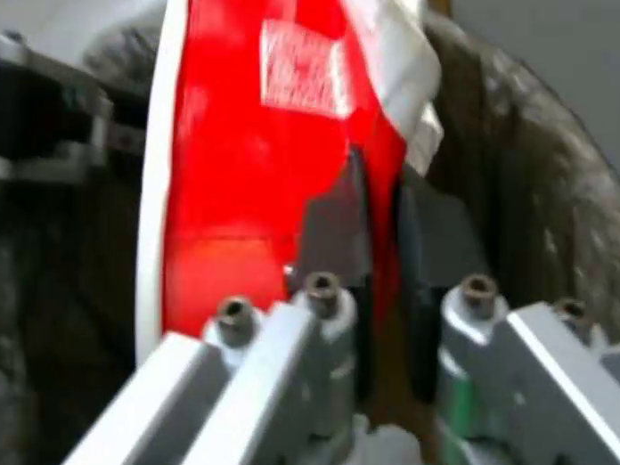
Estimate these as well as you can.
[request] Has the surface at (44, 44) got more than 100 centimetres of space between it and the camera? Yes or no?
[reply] No
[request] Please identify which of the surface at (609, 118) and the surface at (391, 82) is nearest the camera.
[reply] The surface at (391, 82)
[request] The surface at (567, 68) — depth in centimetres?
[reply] 71.6 centimetres
